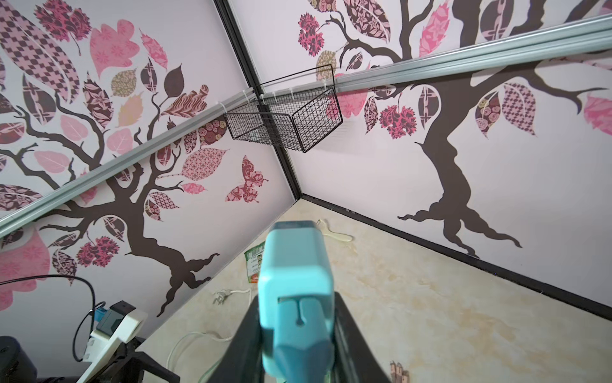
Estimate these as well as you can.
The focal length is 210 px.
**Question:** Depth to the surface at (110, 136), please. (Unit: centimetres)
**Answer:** 56.4 cm

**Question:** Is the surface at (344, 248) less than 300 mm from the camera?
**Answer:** No

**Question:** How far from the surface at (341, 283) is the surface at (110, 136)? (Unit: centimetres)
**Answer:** 70.6 cm

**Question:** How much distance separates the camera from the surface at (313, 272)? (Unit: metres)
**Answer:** 0.074 m

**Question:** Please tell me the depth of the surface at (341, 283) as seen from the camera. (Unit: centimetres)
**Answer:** 56.0 cm

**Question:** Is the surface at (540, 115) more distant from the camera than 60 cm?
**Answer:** No

